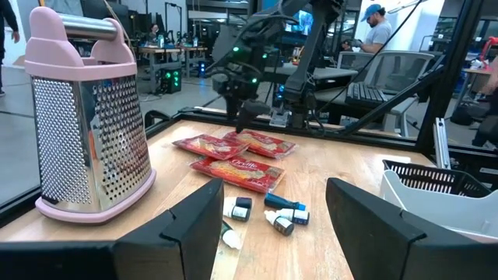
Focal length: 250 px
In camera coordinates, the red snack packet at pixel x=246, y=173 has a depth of 0.471m.
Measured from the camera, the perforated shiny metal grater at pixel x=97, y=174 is 0.311m away.
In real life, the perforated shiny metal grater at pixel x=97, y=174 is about 0.255m long.
